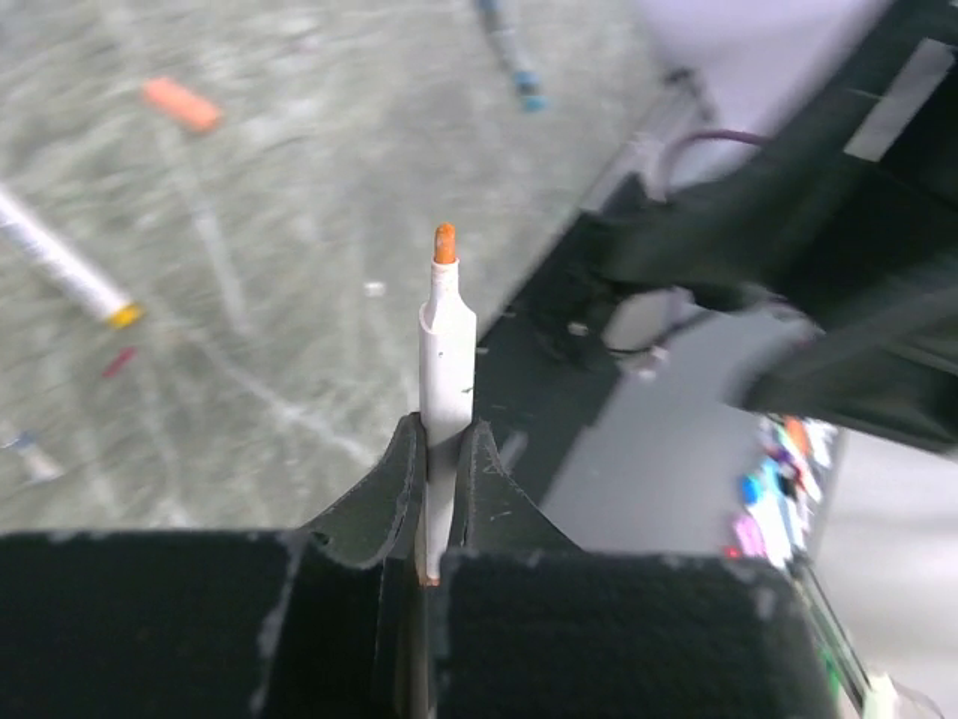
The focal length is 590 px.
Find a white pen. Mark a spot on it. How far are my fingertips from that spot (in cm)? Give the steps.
Where the fingertips would meet: pixel (453, 433), depth ≈ 14.9 cm
White pen: pixel (446, 322), depth ≈ 11.9 cm
Forward = object depth - fingertip depth = 11.9 - 14.9 = -3.0 cm
Right of the fingertips ≈ 0.0 cm
Down from the fingertips ≈ -2.6 cm
Distance = √(forward² + right² + down²) = √((-3.0)² + 0.0² + (-2.6)²) = 4.0 cm
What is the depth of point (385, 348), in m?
0.344
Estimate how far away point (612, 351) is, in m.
0.486
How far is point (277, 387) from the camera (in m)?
0.299
